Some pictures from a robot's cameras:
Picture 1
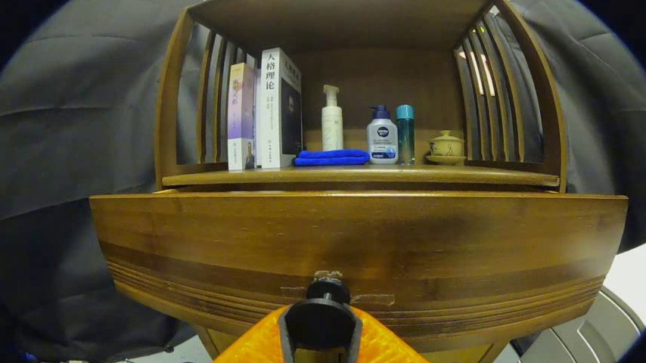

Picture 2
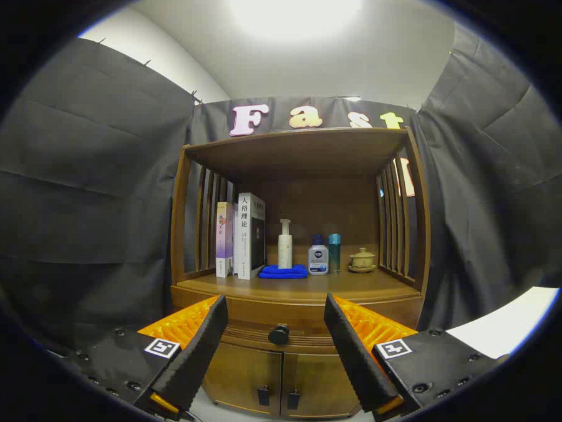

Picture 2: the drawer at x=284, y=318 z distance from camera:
0.332 m.
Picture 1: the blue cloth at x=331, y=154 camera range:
0.443 m.
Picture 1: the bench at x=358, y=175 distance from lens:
0.255 m.
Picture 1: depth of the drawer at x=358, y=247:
0.137 m.
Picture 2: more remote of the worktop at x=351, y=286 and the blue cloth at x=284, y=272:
The blue cloth.
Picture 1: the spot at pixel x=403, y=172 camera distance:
0.247 m.
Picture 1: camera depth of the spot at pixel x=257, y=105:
0.437 m.
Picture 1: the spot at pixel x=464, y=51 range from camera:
0.452 m.
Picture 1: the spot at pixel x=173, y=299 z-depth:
0.164 m.
